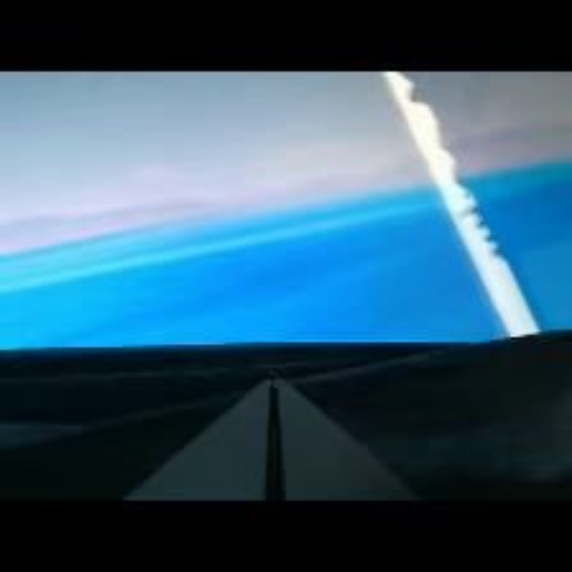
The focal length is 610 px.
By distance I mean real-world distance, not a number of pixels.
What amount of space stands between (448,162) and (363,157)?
103mm

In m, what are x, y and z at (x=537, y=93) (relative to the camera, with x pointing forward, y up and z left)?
(0.777, 0.258, -0.343)

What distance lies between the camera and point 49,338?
1.715 ft

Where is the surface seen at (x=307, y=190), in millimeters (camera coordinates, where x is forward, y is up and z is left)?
(640, 111, -43)

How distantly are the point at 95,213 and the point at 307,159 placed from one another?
229 millimetres

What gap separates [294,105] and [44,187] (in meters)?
0.284

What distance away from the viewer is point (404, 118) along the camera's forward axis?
2.329ft

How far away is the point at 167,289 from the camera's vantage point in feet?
1.855

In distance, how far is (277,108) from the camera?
67.2cm

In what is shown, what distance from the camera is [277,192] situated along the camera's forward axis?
63.1 cm

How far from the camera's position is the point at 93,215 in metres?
0.577

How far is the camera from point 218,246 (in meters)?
0.594

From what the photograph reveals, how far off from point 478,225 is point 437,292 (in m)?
0.103

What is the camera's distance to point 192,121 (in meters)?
0.641

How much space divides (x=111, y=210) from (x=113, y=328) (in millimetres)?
119

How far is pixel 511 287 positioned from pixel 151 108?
0.422m

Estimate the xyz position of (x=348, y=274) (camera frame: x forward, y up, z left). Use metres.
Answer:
(0.613, 0.022, -0.082)

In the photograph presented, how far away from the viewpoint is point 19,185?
0.571 m
